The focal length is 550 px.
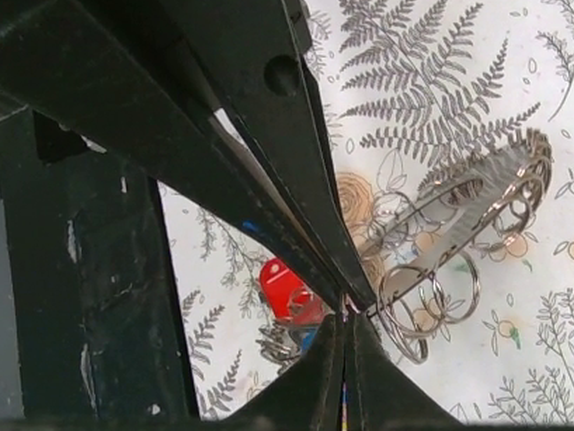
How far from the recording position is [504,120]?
0.948 ft

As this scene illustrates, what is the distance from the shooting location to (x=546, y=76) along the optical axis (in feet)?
0.938

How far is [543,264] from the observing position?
26.1 cm

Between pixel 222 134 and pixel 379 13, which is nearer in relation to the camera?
pixel 222 134

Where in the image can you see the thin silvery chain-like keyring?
(456,223)

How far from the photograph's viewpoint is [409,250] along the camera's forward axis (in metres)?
0.289

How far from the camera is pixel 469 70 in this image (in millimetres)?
305

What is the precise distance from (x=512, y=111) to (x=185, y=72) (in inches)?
8.59

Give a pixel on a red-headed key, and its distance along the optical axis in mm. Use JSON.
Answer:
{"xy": [278, 288], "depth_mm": 313}

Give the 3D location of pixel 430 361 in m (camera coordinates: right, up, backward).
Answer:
(0.073, -0.074, -0.271)

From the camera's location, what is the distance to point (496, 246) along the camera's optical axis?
10.74 inches

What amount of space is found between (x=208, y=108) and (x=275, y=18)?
2.8 centimetres

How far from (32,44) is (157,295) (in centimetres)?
27.0

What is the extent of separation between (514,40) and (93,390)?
0.324 meters

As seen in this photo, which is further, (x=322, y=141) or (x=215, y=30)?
(x=322, y=141)

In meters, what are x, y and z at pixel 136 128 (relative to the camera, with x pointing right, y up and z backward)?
(-0.030, 0.018, -0.118)

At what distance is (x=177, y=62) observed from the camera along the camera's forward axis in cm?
12.4

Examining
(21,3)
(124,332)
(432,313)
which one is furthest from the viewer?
(124,332)

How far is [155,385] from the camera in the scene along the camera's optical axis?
335 millimetres
